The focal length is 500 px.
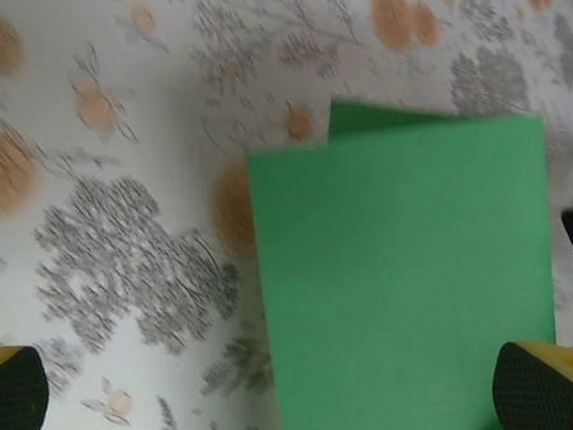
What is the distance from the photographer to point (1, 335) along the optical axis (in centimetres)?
14.6

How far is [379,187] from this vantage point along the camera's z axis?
161 millimetres

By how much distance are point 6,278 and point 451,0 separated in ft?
1.167

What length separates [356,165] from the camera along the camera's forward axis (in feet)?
0.524

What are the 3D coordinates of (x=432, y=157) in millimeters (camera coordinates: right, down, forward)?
(48, -19, 163)

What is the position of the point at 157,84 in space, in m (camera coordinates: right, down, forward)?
(-0.050, -0.051, 0.187)

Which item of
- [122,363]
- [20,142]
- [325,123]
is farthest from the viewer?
[325,123]

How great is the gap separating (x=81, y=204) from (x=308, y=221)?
3.02 inches

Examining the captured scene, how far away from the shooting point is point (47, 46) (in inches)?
6.18

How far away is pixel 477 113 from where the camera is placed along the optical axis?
388 mm

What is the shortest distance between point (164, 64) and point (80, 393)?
4.84 inches

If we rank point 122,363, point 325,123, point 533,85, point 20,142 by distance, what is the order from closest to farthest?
point 20,142
point 122,363
point 325,123
point 533,85

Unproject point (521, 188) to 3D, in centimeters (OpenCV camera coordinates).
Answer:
(8.0, -0.9, 17.2)

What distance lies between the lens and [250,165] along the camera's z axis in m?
0.156

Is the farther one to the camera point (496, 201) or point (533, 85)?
point (533, 85)

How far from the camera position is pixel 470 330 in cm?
17.0

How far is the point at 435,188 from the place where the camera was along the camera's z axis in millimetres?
164

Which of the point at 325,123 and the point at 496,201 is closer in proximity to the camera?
the point at 496,201

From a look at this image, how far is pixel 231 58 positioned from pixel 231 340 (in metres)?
0.121

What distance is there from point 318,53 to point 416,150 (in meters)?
0.116

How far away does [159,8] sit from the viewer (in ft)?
0.617

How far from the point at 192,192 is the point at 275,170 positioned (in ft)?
0.172

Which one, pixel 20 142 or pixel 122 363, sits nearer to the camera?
pixel 20 142
